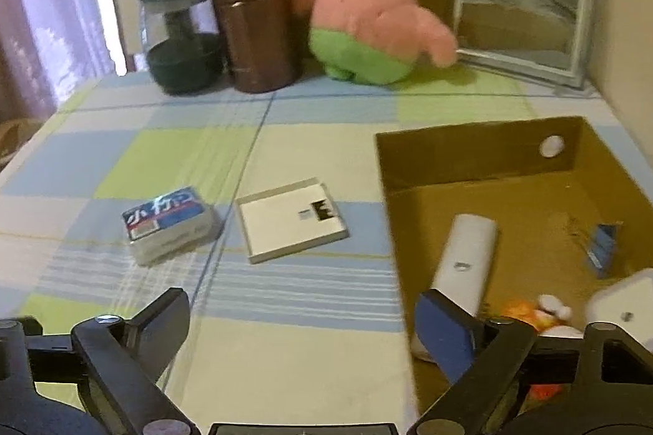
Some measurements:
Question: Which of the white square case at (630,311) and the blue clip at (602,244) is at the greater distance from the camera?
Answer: The blue clip

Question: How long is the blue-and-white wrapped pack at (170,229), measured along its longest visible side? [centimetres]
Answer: 8.3 centimeters

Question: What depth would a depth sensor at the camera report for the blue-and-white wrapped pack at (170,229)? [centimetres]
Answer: 40.9 centimeters

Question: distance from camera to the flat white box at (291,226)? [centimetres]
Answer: 42.4 centimeters

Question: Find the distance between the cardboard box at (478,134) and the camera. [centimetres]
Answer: 40.4 centimeters

